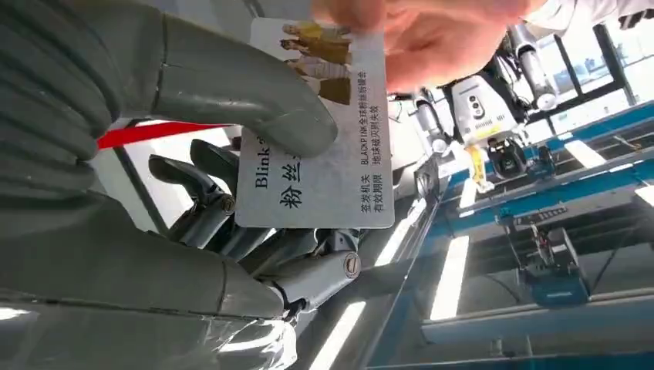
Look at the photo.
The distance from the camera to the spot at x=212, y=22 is 1.3 meters.
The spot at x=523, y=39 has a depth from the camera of 1.7 meters.
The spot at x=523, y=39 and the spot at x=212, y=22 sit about 1.5 meters from each other.
